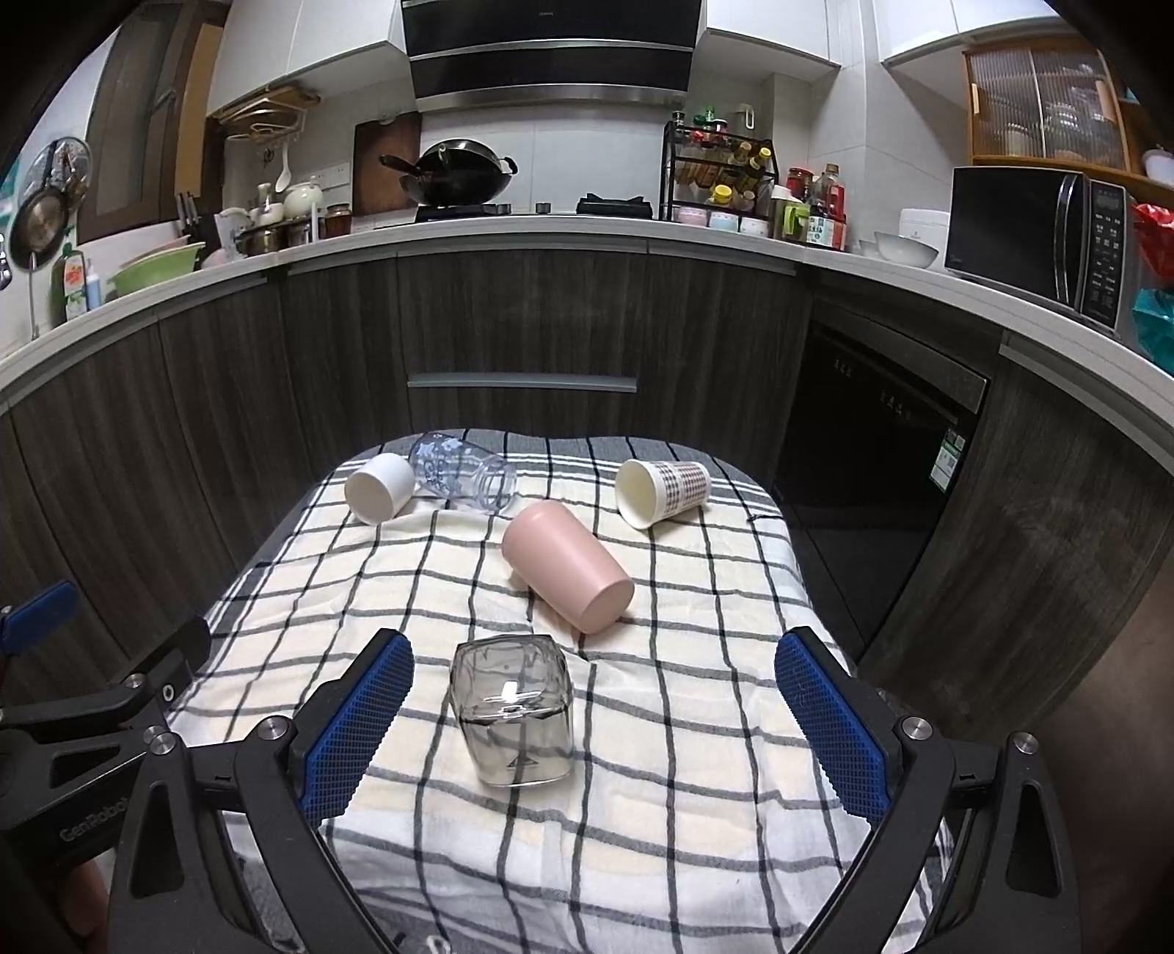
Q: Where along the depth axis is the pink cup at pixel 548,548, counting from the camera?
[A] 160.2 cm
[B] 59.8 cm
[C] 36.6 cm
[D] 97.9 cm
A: [C] 36.6 cm
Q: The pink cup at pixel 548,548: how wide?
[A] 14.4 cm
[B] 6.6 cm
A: [B] 6.6 cm
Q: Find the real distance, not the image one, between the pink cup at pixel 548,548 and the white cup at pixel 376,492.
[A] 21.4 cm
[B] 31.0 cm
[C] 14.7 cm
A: [A] 21.4 cm
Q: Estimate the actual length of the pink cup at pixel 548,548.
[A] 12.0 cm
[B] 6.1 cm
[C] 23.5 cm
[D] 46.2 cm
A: [A] 12.0 cm
